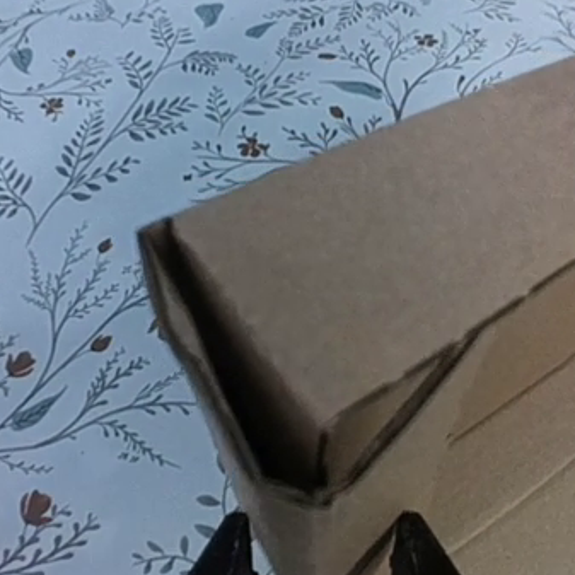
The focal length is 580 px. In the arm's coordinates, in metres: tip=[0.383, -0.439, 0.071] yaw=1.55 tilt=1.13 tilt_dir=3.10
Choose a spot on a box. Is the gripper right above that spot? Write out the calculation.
Box: pixel (499, 232)
Where the gripper would land: (324, 541)
Offset right in the image ~ 0.015 m
Offset up in the image ~ 0.016 m
Image right, in the arm's axes = (cos(yaw), sin(yaw)) = (cos(1.55), sin(1.55)) = (0.021, 1.000)
Image up, in the arm's axes = (-sin(yaw), cos(yaw)) = (-1.000, 0.021)
Move = offset right * image right + offset up * image up = 0.015 * (0.021, 1.000) + 0.016 * (-1.000, 0.021) = (-0.016, 0.015) m
Target = tip + move = (0.383, -0.439) + (-0.016, 0.015) = (0.367, -0.424) m
Length of the move = sqrt((-0.016)**2 + 0.015**2) = 0.022 m
Lined up (within 0.02 m)? 0.022 >= 0.02, so no
